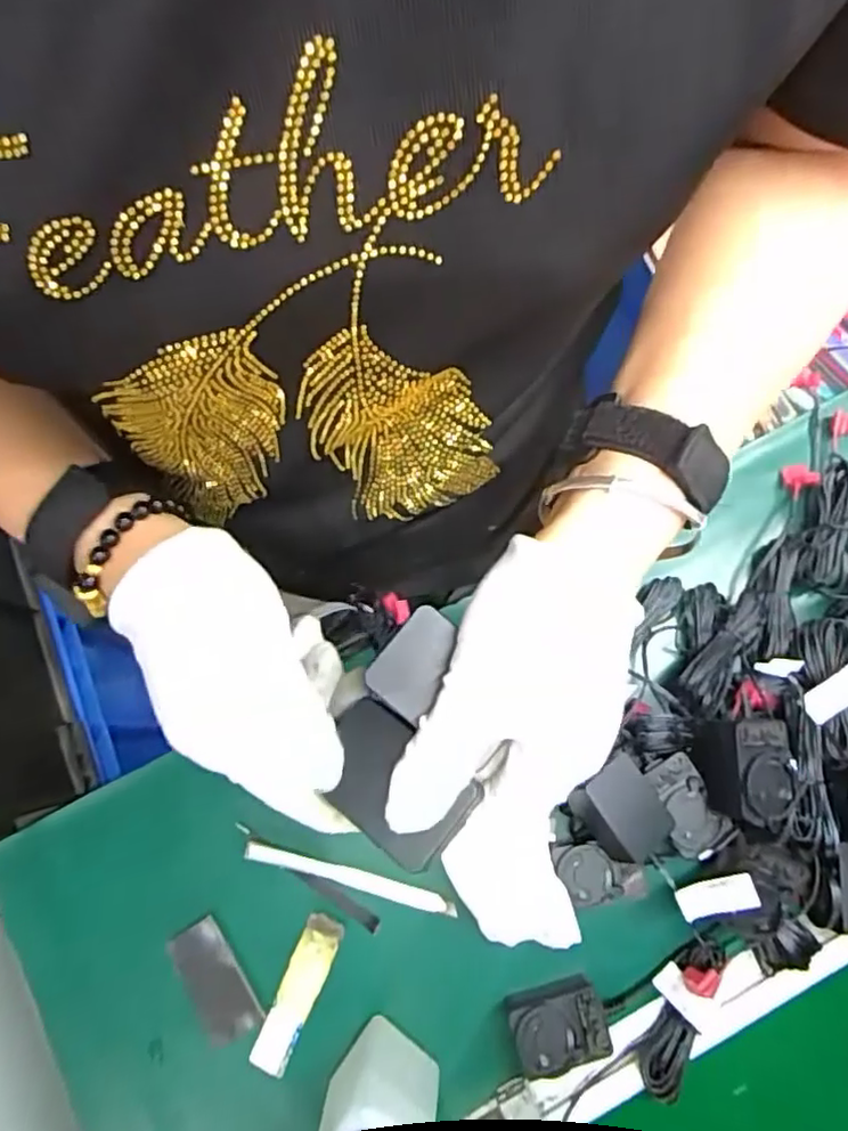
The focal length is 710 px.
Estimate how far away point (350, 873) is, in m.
0.46
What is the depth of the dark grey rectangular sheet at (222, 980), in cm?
45.8
